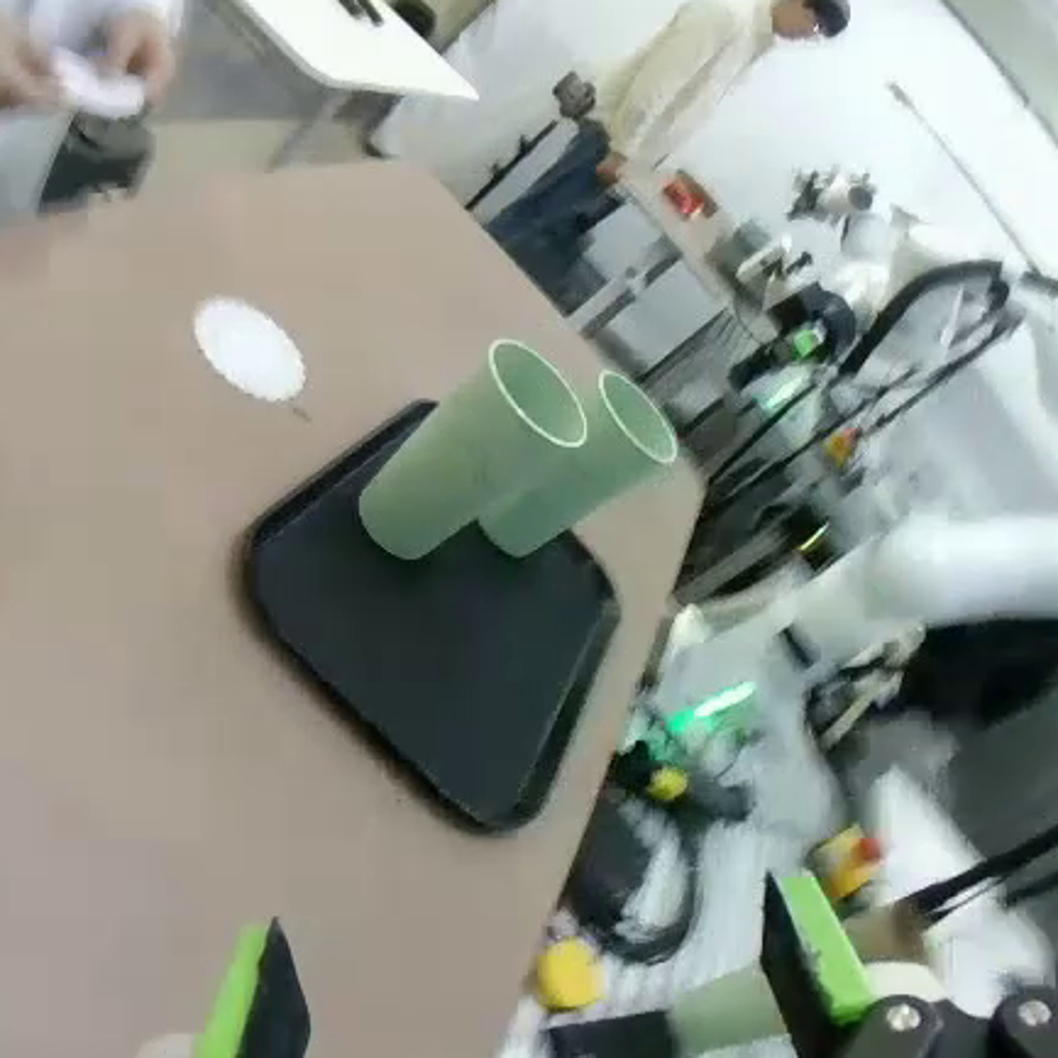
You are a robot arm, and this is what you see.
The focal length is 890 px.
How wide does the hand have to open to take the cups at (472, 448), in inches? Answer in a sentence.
The estimated width of the cups at (472, 448) is 2.8 in.
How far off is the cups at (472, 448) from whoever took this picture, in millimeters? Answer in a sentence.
From where the picture was taken, the cups at (472, 448) is about 555 mm away.
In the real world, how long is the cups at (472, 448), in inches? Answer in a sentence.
In real life, the cups at (472, 448) is about 6.4 in long.
